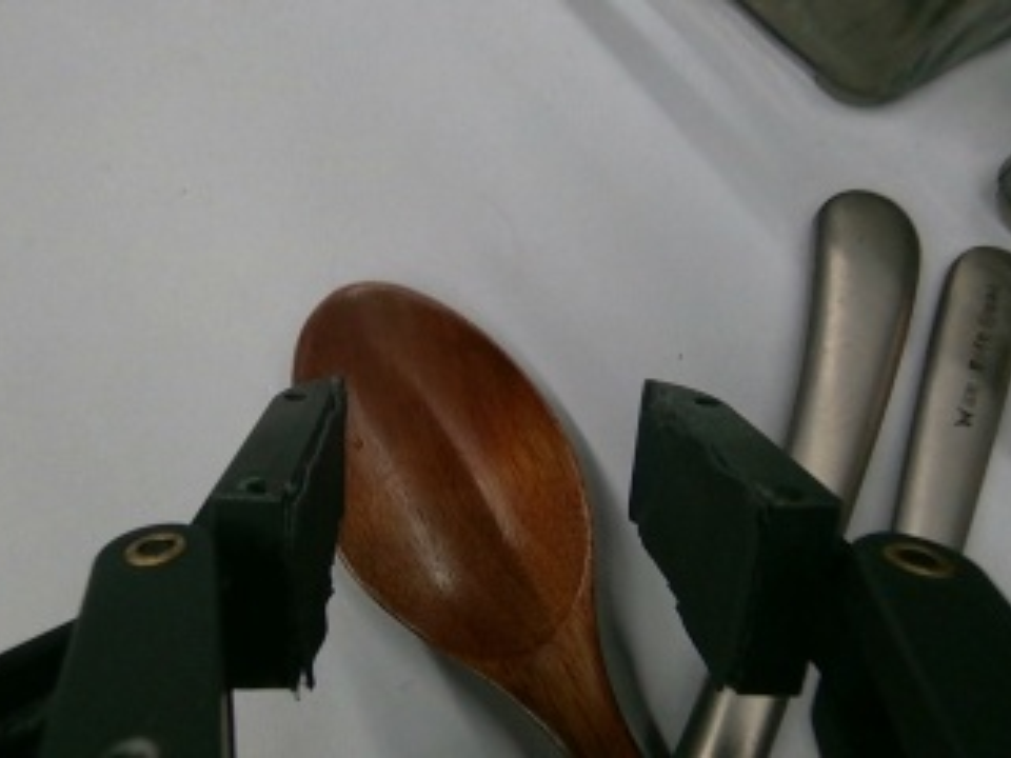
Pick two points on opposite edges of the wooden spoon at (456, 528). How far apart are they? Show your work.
Actual size ≈ 3.5 cm
Edges: (346, 558), (581, 496)
Size in pixels = √((581 - 346)² + (558 - 496)²) = 243 px
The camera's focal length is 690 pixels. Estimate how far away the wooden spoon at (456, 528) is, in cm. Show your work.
Depth = focal length × actual size / size in pixels = 690 × 3.5 / 243 = 9.9 cm
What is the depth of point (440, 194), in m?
0.147
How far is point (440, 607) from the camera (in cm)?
9.6
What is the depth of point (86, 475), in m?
0.132
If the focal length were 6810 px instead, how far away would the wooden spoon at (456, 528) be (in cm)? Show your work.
Depth = focal length × actual size / size in pixels = 6810 × 3.5 / 243 = 98.1 cm
